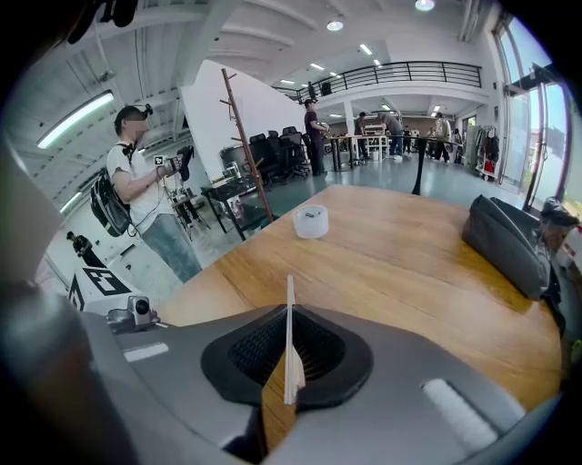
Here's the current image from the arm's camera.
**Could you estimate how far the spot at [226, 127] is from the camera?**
Roughly 1967 mm from the viewpoint.

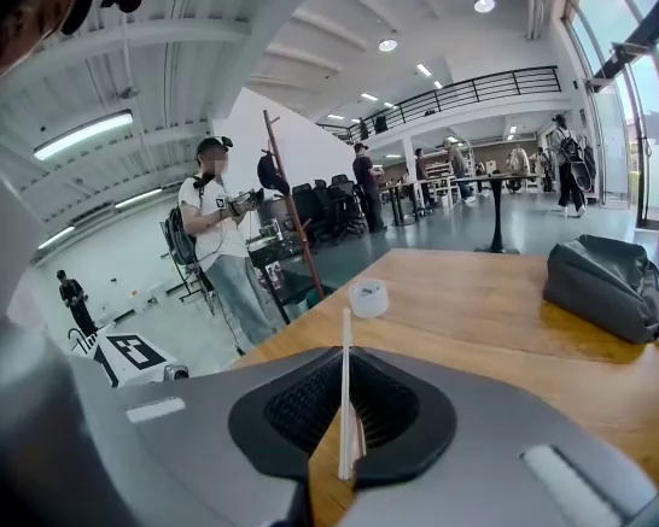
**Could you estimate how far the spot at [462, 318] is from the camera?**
Roughly 346 mm from the viewpoint.

